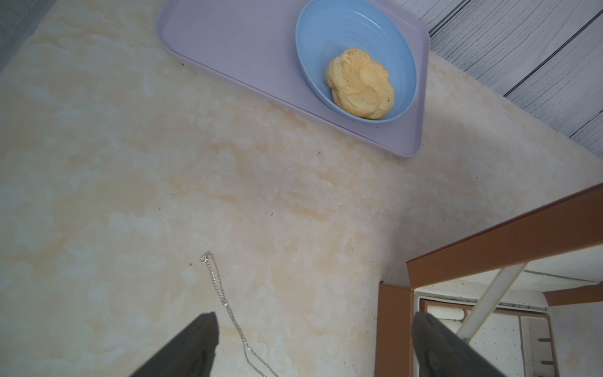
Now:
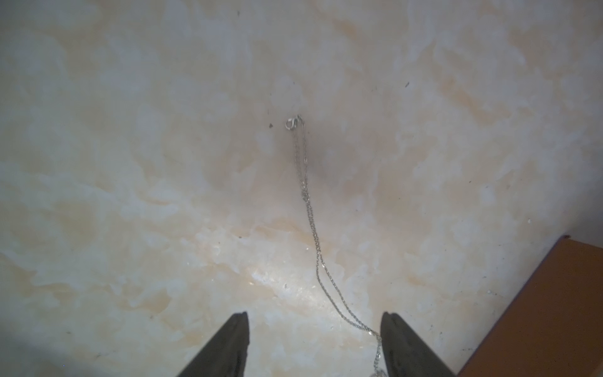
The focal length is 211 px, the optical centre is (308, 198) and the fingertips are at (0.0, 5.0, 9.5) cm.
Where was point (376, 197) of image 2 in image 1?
[273, 284]
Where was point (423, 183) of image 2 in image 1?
[300, 265]
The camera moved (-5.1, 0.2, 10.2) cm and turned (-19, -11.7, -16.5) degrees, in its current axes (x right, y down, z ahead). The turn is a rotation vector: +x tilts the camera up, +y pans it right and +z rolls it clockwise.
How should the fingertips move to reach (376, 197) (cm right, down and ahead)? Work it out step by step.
Same point in image 1: (273, 284)
Lens distortion: small
Corrected for the turn = (273, 284) rotated by (19, 11.7, 16.5) degrees = (306, 203)
Disparity in x = 306 - 376 = -70 px
Pixels from centre = 306 - 308 = -2 px
Depth = (focal length * move right - pixels from centre * move ahead) / disparity = (211 * (-5.1) - (-2) * 10.2) / (-70) = (-1076.1 - (-20.4)) / (-70) = -1055.7 / (-70) = 15.1 cm
Right of the camera = (x - centre x) * depth / focal length = (376 - 308) * 15.1 / 211 = 4.9 cm
Down from the camera = (y - centre y) * depth / focal length = (197 - 198) * 15.1 / 211 = -0.1 cm
From the fingertips = (right, down, depth) - fingertips = (4.9, -0.1, 15.1) - (0.0, 5.0, 9.5) = (4.9, -5.1, 5.6) cm
If I closed now, would that point be between the fingertips? no
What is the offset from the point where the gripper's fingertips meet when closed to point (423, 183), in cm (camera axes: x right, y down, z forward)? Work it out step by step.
Same point in image 1: (300, 265)
Lens distortion: small
Corrected for the turn = (300, 265) rotated by (19, 11.7, 16.5) degrees = (334, 195)
Disparity in x = 334 - 423 = -89 px
Pixels from centre = 334 - 308 = 26 px
Depth = (focal length * move right - pixels from centre * move ahead) / disparity = (211 * (-5.1) - 26 * 10.2) / (-89) = (-1076.1 - 265.2) / (-89) = -1341.3 / (-89) = 15.1 cm
Right of the camera = (x - centre x) * depth / focal length = (423 - 308) * 15.1 / 211 = 8.2 cm
Down from the camera = (y - centre y) * depth / focal length = (183 - 198) * 15.1 / 211 = -1.1 cm
From the fingertips = (right, down, depth) - fingertips = (8.2, -1.1, 15.1) - (0.0, 5.0, 9.5) = (8.2, -6.1, 5.6) cm
If I closed now, would that point be between the fingertips? no
